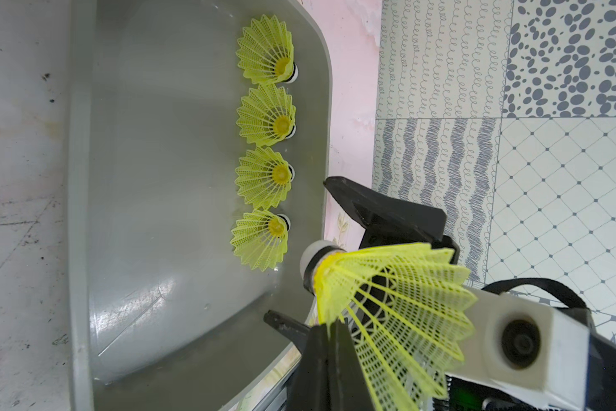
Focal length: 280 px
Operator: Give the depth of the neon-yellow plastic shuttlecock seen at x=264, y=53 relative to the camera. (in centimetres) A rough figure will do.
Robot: Depth: 30 cm.
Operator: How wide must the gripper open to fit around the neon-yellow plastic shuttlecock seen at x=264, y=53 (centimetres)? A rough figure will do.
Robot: Probably around 6 cm.
